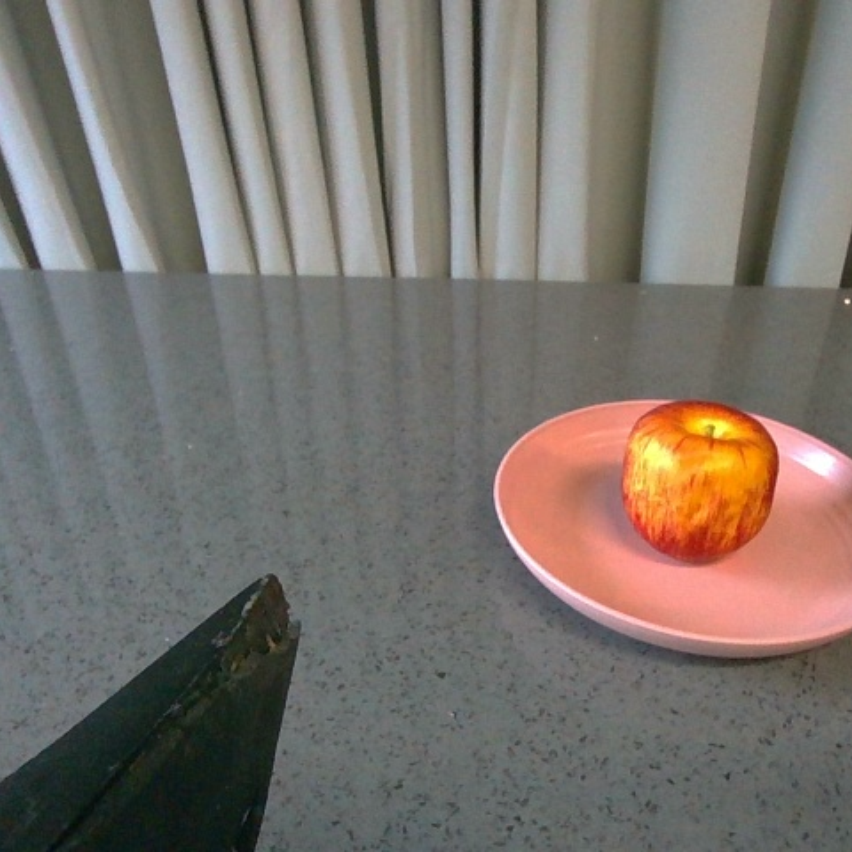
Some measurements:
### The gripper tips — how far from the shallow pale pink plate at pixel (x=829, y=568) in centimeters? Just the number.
26.8

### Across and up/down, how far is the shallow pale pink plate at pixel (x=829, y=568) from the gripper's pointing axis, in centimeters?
14.0 right, then 14.7 down

